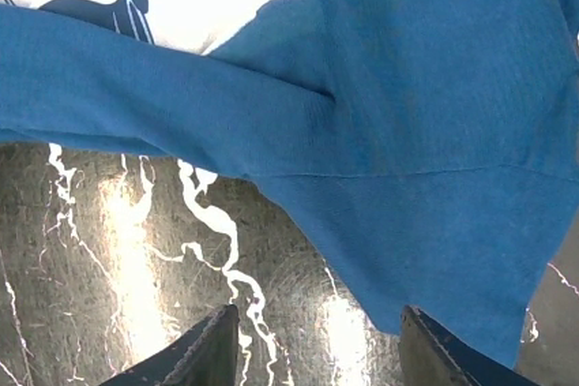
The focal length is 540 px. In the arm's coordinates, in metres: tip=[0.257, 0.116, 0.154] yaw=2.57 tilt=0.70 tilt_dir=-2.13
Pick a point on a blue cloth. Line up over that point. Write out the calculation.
Blue cloth: at (394, 100)
Spot straight below the gripper: (322, 248)
Error right in the picture ~ 0.034 m
Error up in the picture ~ 0.071 m
Picture right, in the arm's axes = (cos(yaw), sin(yaw)) = (cos(2.57), sin(2.57)) = (-0.841, 0.541)
Picture up, in the arm's axes = (-sin(yaw), cos(yaw)) = (-0.541, -0.841)
Move = error right * picture right + error up * picture up = 0.034 * (-0.841, 0.541) + 0.071 * (-0.541, -0.841) = (-0.067, -0.041) m
New position = tip + move = (0.257, 0.116) + (-0.067, -0.041) = (0.190, 0.075) m
Length of the move = sqrt((-0.067)**2 + (-0.041)**2) = 0.079 m
Already lined up (within 0.02 m)? 0.079 >= 0.02, so no
